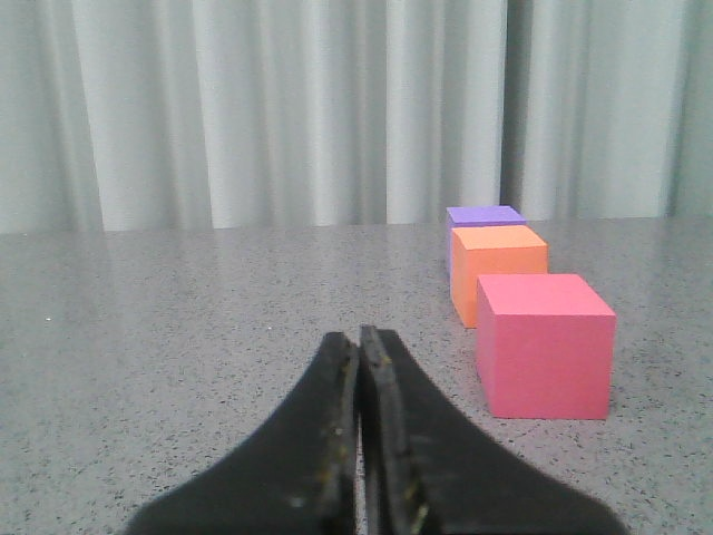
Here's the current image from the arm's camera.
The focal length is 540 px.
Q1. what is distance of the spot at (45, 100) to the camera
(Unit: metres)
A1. 0.712

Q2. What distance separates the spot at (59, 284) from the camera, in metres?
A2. 0.532

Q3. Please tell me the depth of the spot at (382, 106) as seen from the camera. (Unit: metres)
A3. 0.706

